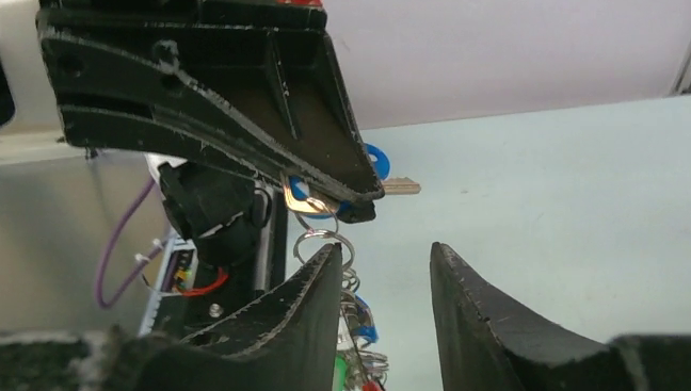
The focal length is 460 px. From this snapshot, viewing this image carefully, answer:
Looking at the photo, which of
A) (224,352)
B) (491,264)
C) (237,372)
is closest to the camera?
(237,372)

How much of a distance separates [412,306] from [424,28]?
43.8 cm

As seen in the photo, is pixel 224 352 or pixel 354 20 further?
pixel 354 20

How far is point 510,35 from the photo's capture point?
0.712m

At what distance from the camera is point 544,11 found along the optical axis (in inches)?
27.02

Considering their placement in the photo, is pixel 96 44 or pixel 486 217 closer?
pixel 96 44

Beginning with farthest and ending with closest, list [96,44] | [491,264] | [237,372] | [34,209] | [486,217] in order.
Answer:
1. [34,209]
2. [486,217]
3. [491,264]
4. [96,44]
5. [237,372]

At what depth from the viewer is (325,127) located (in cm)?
17.5

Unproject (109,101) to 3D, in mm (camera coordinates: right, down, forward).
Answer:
(-85, -34, 174)

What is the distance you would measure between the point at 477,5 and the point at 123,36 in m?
0.631

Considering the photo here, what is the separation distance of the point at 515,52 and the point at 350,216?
0.676m

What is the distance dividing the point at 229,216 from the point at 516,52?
0.533 meters

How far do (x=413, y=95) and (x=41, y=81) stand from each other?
650 millimetres

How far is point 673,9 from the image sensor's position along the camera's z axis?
68.2 centimetres

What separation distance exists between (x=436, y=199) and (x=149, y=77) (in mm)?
481

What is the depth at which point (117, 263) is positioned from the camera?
588 mm

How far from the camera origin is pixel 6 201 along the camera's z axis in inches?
27.87

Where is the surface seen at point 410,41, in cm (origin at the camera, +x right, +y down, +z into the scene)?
(10.3, -24.3, 71.6)

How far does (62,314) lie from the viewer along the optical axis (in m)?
0.540

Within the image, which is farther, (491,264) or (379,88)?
(379,88)

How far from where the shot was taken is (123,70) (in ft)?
0.534

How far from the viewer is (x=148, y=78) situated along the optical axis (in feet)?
0.536

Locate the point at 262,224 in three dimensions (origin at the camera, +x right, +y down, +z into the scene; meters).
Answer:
(-0.100, 0.036, 0.578)
